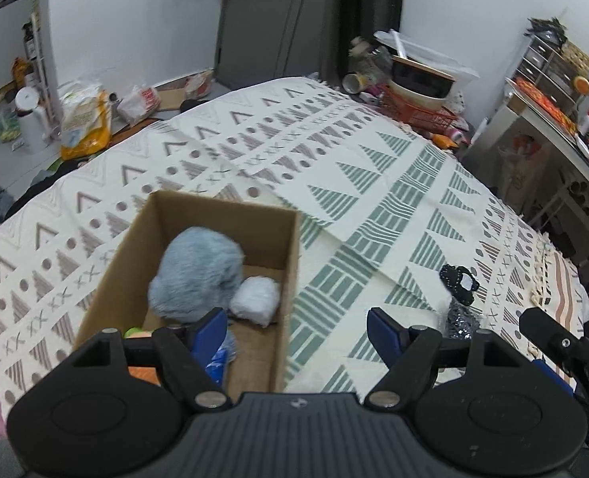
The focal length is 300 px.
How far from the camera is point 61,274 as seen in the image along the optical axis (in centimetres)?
27.7

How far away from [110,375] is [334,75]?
0.868 metres

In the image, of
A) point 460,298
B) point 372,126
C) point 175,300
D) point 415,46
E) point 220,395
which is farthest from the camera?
point 415,46

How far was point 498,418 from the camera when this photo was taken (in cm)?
4.4

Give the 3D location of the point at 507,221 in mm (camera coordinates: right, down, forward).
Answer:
(434, -38, 490)

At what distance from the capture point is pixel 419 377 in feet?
0.221

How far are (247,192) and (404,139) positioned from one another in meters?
0.377

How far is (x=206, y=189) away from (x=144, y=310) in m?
0.188

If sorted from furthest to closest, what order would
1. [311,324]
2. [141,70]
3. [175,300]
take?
[141,70]
[311,324]
[175,300]

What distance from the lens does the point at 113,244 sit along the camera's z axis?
31.7 centimetres

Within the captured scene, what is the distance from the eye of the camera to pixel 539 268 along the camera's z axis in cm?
43.7

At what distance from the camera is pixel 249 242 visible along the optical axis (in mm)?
306

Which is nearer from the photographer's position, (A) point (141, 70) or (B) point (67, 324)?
(B) point (67, 324)

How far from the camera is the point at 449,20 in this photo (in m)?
0.691

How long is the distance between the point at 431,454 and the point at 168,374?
0.069 metres

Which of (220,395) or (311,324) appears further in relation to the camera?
(311,324)

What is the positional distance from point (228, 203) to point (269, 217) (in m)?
0.041

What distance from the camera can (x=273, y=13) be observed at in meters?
1.075

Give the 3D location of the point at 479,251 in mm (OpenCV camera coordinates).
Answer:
(301, 19, 418)

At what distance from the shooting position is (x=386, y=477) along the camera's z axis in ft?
0.121

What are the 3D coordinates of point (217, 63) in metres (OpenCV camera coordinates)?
(-0.443, -1.009, 1.448)

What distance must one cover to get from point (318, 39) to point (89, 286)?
1231 mm
